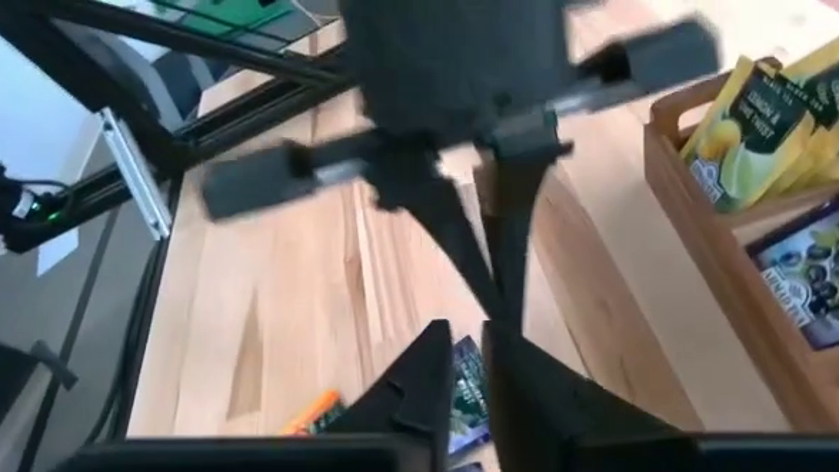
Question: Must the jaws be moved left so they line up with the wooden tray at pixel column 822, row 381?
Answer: Nope

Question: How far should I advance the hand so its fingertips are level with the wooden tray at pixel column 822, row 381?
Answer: 5.8 cm

